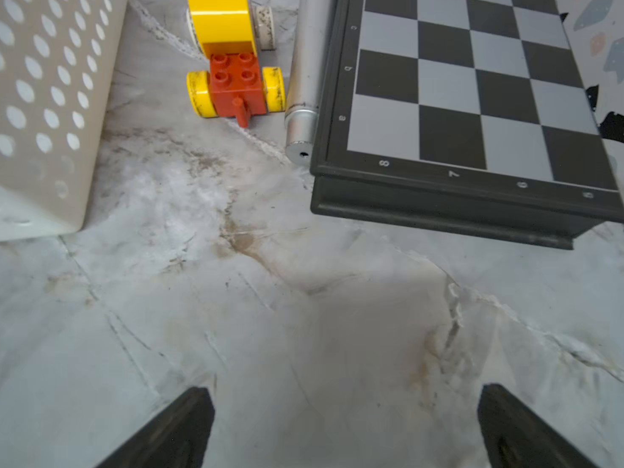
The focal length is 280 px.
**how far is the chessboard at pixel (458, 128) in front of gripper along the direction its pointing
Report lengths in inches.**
4.7 inches.

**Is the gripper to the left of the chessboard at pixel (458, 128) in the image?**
Yes.

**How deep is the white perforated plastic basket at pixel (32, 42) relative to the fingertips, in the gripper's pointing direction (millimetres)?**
102 millimetres.

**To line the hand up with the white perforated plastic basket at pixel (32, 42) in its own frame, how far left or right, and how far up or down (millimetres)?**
158 millimetres left, 106 millimetres up.

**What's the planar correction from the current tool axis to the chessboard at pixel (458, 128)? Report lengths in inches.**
2.6 inches right, 2.6 inches up.

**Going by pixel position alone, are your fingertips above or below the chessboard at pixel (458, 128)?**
Below.

